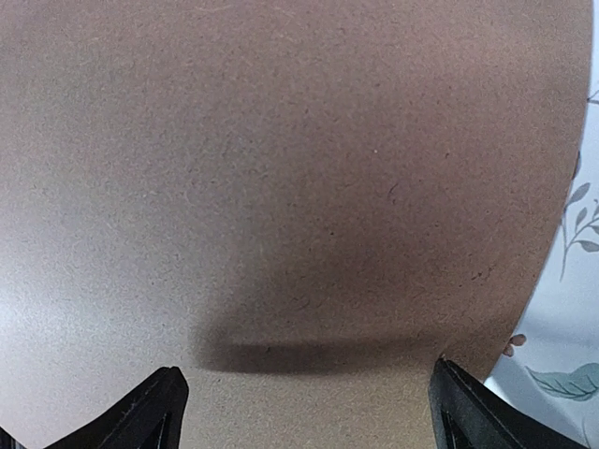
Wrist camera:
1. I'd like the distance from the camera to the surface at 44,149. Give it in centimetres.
8.8
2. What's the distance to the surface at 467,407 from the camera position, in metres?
0.067
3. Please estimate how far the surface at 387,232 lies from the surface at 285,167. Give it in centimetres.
3.4
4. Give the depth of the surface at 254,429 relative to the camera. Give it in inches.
4.3
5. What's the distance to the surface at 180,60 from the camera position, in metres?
0.080
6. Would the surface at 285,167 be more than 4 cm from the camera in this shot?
Yep
